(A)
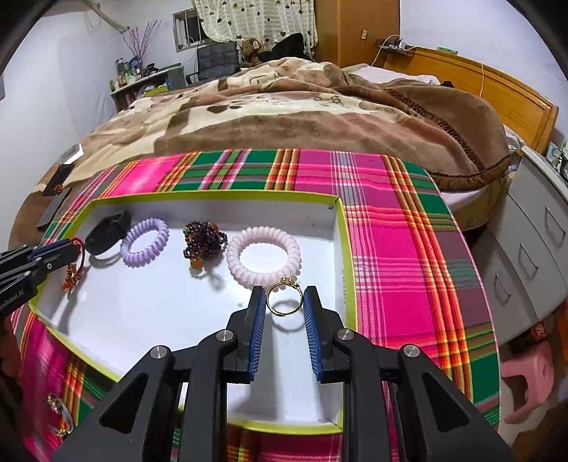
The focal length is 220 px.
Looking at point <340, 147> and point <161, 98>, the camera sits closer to point <340, 147>.
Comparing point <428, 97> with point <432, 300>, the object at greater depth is point <428, 97>.
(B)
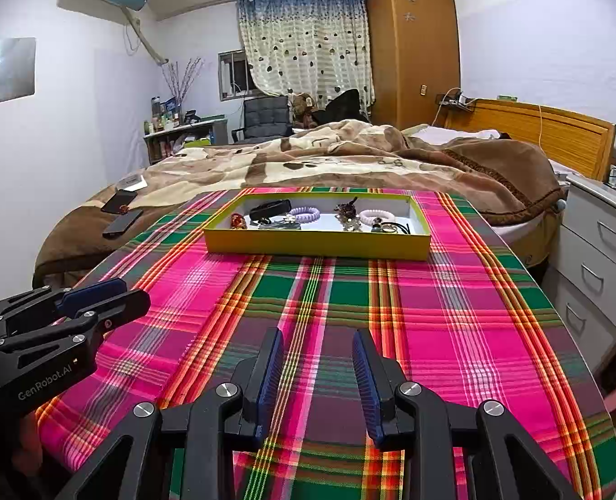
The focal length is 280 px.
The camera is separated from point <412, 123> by 189.7 cm.
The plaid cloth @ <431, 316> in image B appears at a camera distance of 22.6 cm.
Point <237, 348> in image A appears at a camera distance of 7.5 cm.
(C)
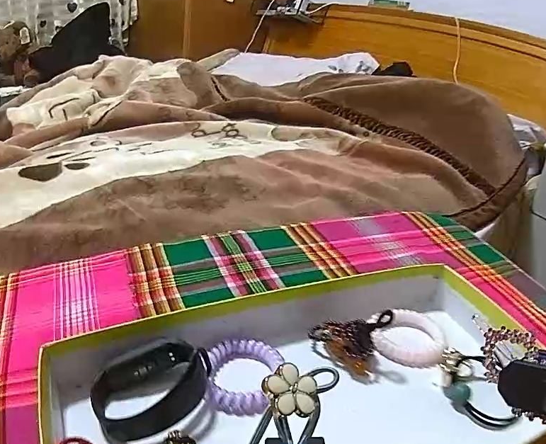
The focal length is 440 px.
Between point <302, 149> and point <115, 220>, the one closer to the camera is point <115, 220>.
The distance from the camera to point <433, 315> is 30.3 cm.
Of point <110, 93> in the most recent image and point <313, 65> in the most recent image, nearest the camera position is point <110, 93> in the most recent image.
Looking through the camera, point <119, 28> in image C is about 226.6 cm away.
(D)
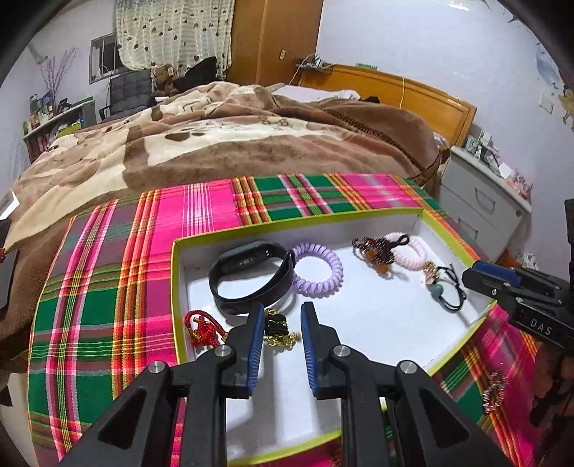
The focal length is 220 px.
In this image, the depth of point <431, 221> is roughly 22.8 cm.
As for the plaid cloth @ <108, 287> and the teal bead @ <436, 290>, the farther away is the teal bead.
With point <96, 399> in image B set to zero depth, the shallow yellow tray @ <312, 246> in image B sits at 17.3 cm.
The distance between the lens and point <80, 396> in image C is 21.1 cm.
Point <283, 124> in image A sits 49.3 cm from the camera.
